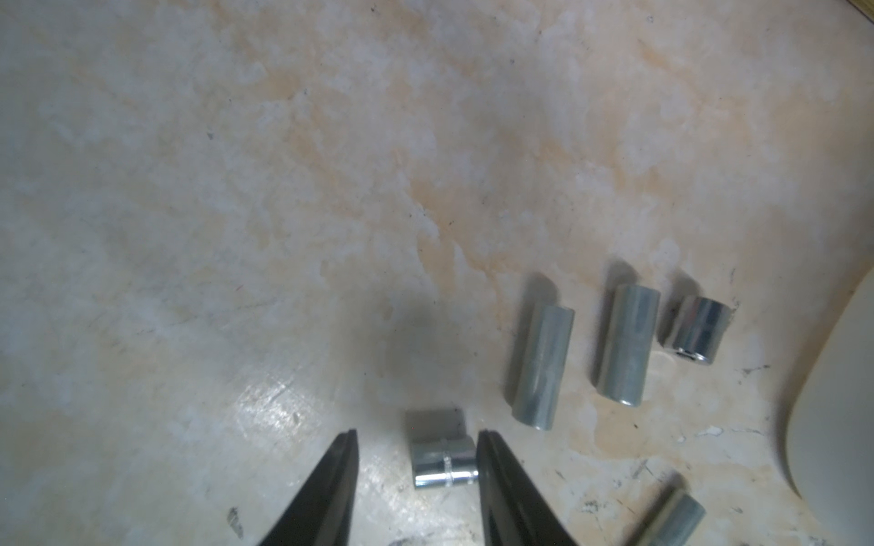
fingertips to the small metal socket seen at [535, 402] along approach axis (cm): 2.6
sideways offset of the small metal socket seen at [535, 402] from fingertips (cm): right: 4.4
